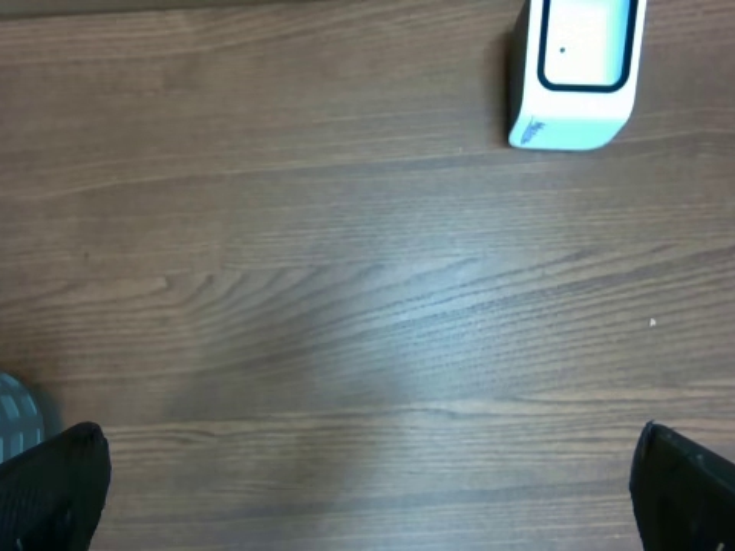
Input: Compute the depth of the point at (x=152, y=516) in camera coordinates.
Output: 39.7 cm
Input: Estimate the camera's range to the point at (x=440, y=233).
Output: 43.5 cm
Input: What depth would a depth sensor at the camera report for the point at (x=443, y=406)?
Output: 41.3 cm
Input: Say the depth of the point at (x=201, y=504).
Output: 39.9 cm
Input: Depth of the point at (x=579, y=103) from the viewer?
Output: 38.8 cm
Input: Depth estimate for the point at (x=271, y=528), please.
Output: 39.7 cm
